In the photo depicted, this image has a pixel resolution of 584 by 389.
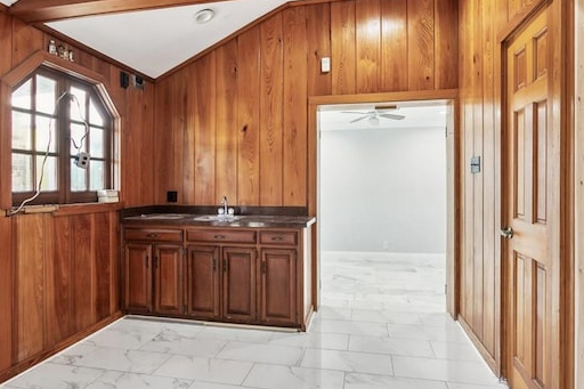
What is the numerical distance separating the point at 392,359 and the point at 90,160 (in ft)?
9.81

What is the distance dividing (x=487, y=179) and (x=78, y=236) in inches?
127

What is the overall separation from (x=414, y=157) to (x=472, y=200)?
3420 millimetres

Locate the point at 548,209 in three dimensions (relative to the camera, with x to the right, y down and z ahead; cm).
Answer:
(122, 7, 168)

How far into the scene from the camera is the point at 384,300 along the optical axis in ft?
12.9

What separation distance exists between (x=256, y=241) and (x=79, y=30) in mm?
2226

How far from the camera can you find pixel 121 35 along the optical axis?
2906 mm

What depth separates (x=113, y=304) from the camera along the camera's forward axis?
130 inches

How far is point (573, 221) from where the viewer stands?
1.53 metres

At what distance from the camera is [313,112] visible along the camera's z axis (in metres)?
3.49

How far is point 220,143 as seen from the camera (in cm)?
372

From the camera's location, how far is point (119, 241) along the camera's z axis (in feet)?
11.0

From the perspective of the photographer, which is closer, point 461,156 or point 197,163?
point 461,156

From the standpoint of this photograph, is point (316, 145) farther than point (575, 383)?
Yes

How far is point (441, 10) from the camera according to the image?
10.7 ft

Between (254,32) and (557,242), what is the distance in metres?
3.20

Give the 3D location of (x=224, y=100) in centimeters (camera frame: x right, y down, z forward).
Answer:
(-73, -101, 369)

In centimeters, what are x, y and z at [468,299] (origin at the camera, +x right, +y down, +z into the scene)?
(150, 89, 301)

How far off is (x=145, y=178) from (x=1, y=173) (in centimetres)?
151

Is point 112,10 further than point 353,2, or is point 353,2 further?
point 353,2

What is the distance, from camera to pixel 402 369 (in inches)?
96.5

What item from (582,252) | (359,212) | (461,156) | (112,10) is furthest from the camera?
(359,212)

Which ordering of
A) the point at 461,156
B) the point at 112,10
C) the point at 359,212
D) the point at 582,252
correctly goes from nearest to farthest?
the point at 582,252
the point at 112,10
the point at 461,156
the point at 359,212
